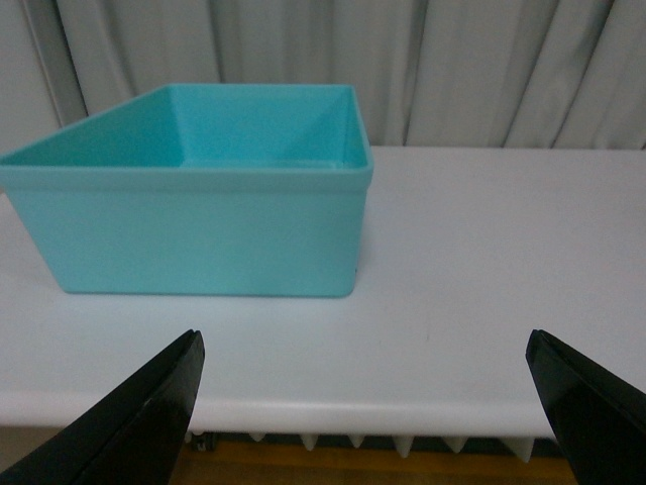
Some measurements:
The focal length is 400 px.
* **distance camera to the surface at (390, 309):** 32.3 centimetres
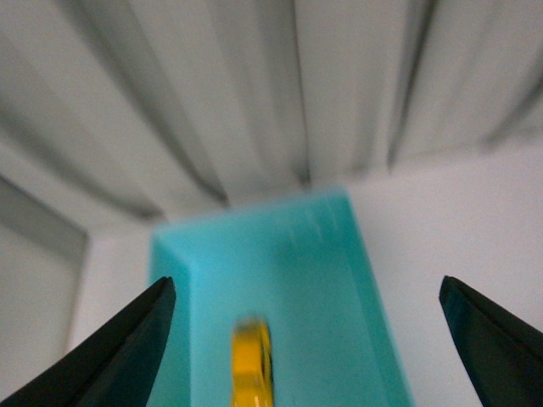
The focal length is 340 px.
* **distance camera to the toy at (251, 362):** 36.2 centimetres
